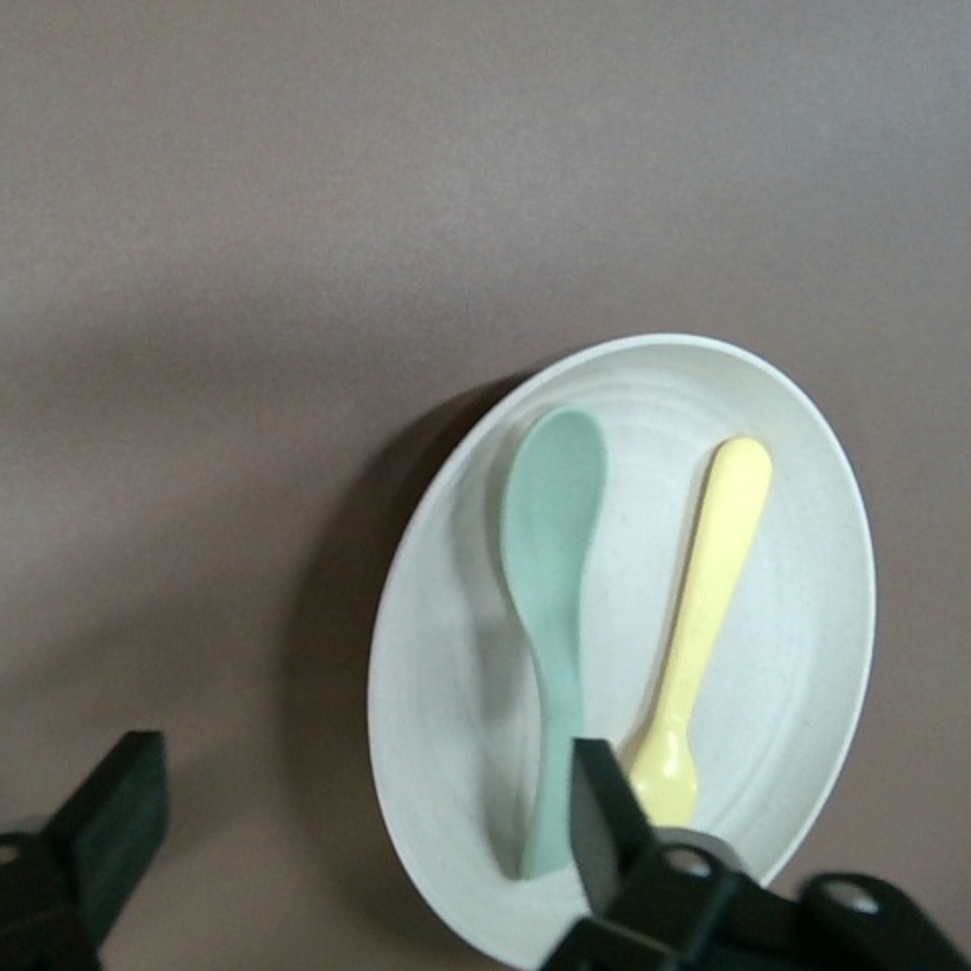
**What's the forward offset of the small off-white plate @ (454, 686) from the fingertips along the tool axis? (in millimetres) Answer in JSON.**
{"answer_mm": 73}

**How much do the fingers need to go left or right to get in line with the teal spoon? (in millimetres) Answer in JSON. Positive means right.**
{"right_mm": 49}

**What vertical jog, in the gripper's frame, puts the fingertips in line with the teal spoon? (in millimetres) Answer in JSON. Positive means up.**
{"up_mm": 56}

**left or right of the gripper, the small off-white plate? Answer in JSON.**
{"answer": "right"}

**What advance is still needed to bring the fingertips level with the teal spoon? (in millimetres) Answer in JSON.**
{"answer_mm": 67}

